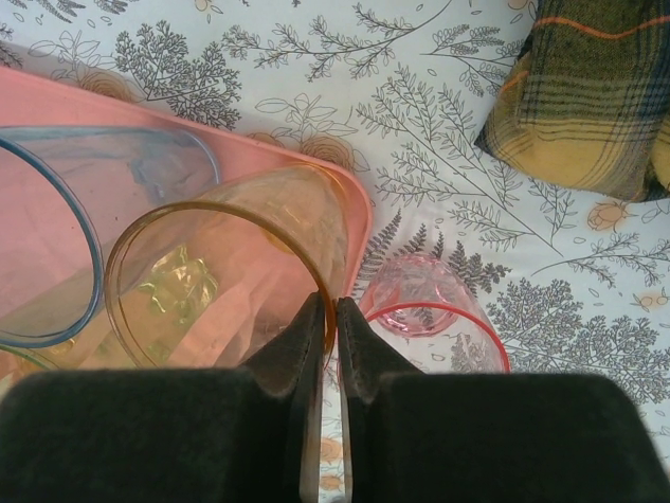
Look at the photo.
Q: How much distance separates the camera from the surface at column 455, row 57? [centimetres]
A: 23 centimetres
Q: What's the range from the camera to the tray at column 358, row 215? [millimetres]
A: 264 millimetres
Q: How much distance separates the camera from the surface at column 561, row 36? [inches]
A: 7 inches
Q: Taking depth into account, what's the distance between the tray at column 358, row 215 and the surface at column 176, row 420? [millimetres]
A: 232 millimetres
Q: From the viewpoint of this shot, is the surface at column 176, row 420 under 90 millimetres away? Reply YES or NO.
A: YES
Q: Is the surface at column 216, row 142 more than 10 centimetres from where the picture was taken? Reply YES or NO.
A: YES
